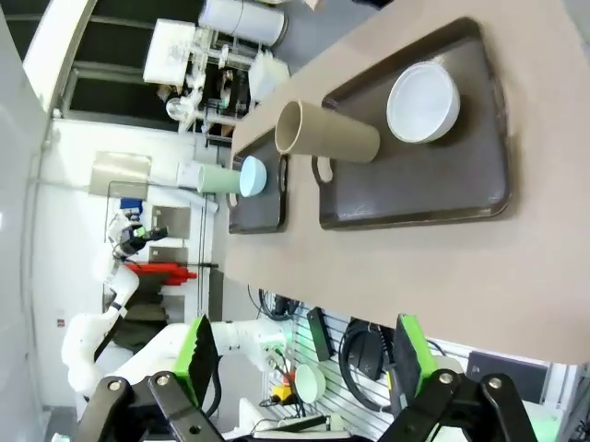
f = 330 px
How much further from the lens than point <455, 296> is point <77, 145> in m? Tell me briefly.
3.21 m farther.
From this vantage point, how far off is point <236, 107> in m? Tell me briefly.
Looks like 3.14 m.
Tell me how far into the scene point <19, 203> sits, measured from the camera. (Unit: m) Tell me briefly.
2.87 m, roughly.
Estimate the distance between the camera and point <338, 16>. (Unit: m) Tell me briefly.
2.22 m from the camera.
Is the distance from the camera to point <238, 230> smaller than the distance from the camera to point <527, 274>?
no
